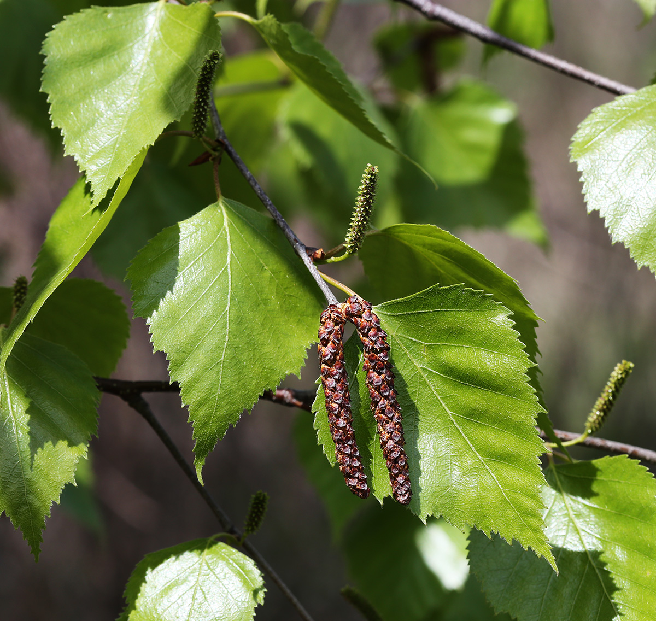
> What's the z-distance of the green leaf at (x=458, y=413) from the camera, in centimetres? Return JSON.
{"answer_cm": 14.1}
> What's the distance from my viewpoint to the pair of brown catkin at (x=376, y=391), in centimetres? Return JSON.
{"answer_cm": 13.8}
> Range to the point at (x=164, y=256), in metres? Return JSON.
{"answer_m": 0.148}
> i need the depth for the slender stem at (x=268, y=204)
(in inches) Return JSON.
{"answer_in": 6.1}
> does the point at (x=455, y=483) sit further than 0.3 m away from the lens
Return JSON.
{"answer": false}
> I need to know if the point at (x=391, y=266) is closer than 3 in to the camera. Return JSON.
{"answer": false}
